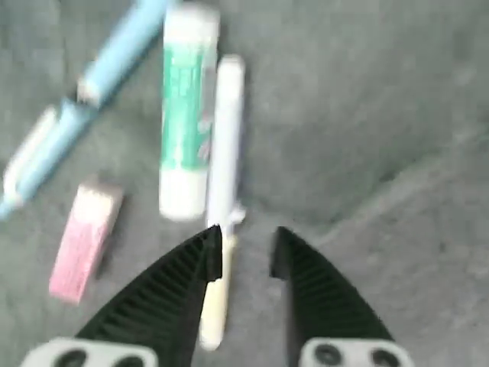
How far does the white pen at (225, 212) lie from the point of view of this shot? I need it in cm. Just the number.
16

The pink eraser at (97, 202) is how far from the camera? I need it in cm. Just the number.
15

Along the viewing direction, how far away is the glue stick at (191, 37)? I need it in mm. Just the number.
135

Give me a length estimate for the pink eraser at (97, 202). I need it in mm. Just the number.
58

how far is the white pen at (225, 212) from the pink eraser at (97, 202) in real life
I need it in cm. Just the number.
6

